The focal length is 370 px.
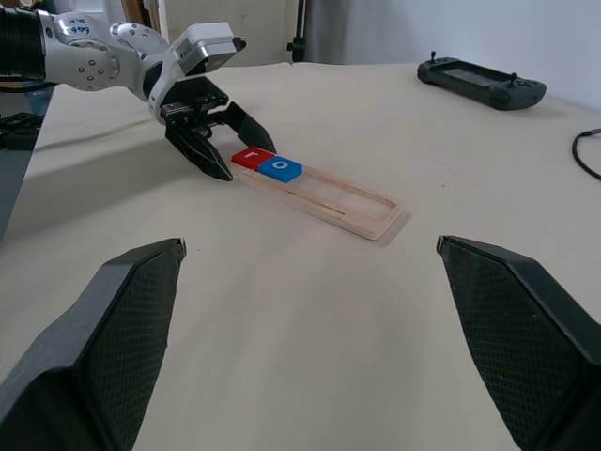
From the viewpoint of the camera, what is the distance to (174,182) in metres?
0.343

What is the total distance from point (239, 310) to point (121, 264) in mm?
162

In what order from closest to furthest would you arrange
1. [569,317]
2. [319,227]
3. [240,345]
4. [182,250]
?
[569,317], [182,250], [240,345], [319,227]

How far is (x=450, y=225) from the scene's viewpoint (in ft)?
1.035

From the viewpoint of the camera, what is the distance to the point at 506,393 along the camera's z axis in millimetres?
72

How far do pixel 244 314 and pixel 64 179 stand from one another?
0.771 feet

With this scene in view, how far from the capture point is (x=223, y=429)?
0.563 feet

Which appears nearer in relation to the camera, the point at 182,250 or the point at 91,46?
the point at 182,250

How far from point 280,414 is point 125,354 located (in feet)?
0.436

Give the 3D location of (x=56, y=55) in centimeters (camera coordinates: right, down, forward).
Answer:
(-20.6, -14.6, 31.6)

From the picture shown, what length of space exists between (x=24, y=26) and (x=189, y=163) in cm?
16.9

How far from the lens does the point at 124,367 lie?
0.066m

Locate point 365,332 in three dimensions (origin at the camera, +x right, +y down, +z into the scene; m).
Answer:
(0.041, 0.062, 0.215)

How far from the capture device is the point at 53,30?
315 mm

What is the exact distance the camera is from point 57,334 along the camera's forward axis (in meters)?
0.059

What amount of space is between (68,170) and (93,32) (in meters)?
0.129

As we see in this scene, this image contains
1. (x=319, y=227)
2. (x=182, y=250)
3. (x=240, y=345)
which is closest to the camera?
(x=182, y=250)

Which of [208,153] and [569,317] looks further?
[208,153]

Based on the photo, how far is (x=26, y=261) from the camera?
0.835 feet

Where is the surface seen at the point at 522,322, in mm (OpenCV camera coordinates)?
(42, 18, 68)

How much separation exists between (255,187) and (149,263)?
0.268 m

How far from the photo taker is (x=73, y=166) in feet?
1.179

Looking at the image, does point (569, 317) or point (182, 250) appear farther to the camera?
point (182, 250)
